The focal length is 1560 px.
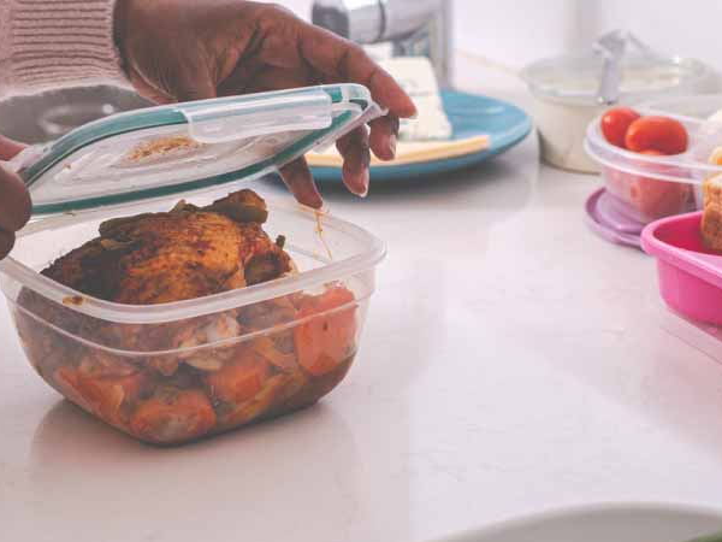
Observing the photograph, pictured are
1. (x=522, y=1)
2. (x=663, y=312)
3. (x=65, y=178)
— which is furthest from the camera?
(x=522, y=1)

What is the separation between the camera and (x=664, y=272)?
3.54 feet

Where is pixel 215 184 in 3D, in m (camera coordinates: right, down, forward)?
(-0.09, -0.06, 1.00)

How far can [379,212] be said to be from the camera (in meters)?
1.37

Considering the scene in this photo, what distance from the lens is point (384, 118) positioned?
105 cm

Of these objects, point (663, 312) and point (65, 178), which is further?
point (663, 312)

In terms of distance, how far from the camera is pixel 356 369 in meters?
1.02

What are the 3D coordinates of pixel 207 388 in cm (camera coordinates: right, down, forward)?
(-9, 7, 89)

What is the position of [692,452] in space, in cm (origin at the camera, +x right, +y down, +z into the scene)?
(18, 10, 90)

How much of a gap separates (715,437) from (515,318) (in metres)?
0.22

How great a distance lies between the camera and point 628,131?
127 centimetres

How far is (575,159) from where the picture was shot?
1457 millimetres

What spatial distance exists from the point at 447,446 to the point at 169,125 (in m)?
0.25

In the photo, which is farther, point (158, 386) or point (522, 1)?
point (522, 1)

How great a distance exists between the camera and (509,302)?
3.72 feet

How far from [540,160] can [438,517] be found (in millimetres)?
721

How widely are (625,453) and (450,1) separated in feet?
2.86

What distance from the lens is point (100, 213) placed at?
0.99 meters

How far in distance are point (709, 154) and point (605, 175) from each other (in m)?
0.08

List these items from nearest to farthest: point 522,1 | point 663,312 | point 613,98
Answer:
point 663,312 < point 613,98 < point 522,1

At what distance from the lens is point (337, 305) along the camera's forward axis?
92cm

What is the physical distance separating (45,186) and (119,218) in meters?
0.13

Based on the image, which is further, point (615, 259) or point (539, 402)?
point (615, 259)
